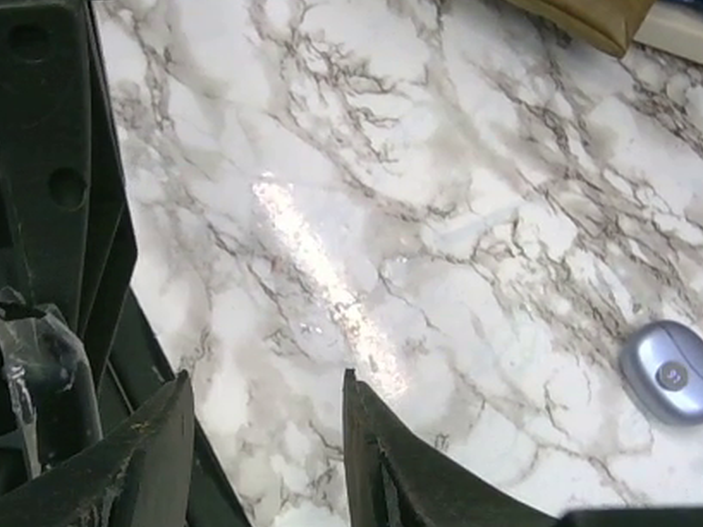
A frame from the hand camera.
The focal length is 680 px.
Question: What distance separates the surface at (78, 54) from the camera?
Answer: 0.13m

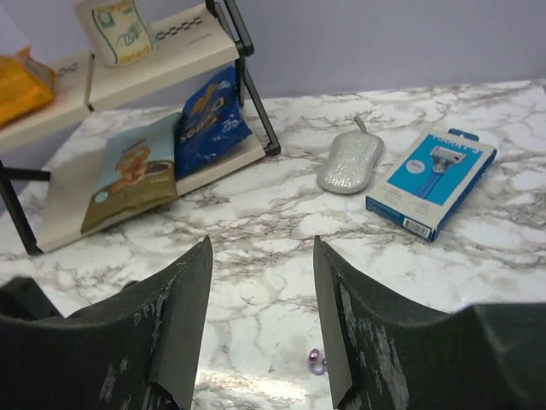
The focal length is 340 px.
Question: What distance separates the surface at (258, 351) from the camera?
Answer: 0.43m

